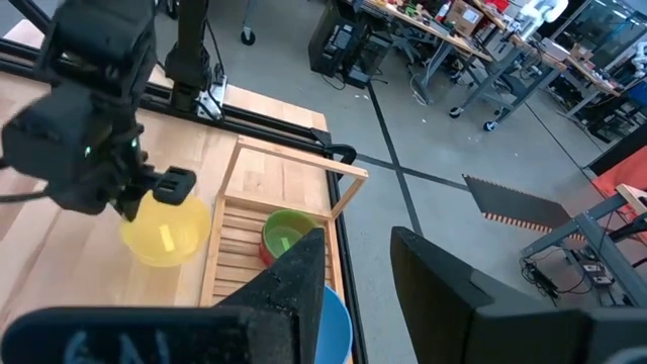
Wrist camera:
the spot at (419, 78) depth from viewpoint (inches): 155.3
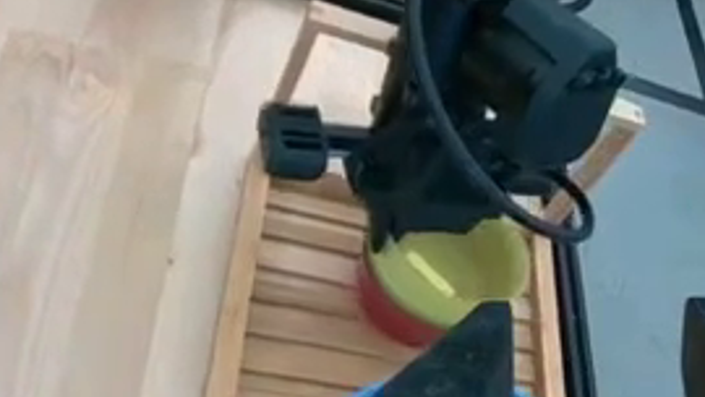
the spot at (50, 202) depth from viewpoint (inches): 23.9
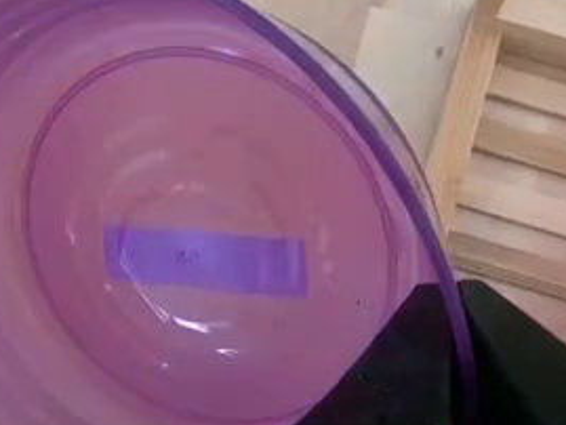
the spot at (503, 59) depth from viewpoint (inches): 12.0
